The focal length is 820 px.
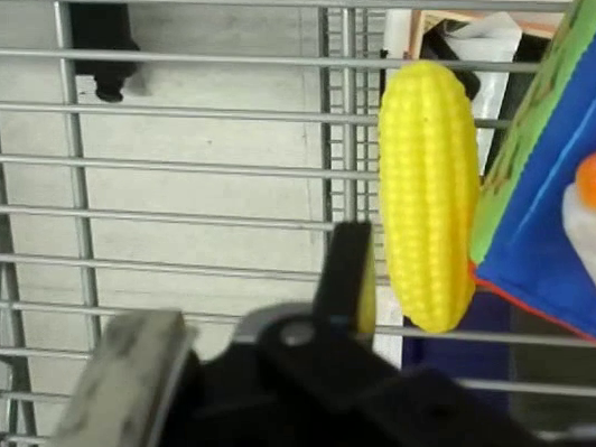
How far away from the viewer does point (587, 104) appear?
0.179m

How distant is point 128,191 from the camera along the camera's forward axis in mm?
1112

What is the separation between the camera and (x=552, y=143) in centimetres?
18.6

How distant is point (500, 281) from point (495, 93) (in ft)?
1.341

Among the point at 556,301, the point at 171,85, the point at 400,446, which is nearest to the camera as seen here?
the point at 400,446

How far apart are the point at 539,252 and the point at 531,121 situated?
3.4 cm

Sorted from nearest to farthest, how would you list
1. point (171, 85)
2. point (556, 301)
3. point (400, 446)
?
1. point (400, 446)
2. point (556, 301)
3. point (171, 85)

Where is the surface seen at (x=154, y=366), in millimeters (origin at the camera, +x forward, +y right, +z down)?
(113, -18, 18)

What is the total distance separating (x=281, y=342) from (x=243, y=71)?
36.05 inches

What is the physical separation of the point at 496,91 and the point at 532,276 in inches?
16.19

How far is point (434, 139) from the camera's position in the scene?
24.5cm

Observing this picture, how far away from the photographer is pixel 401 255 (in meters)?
0.261

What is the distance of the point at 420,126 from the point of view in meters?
0.245

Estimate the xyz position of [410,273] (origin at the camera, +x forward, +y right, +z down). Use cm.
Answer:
(26.1, 3.6, 1.6)

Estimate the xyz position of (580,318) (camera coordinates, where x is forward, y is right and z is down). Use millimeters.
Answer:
(198, 70, 24)

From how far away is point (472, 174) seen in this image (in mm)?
253

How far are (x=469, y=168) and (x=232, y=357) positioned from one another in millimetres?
145

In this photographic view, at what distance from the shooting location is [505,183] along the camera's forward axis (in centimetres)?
20.6

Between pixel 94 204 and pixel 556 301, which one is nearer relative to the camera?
pixel 556 301

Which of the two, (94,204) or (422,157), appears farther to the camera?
(94,204)

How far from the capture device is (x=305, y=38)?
0.961m
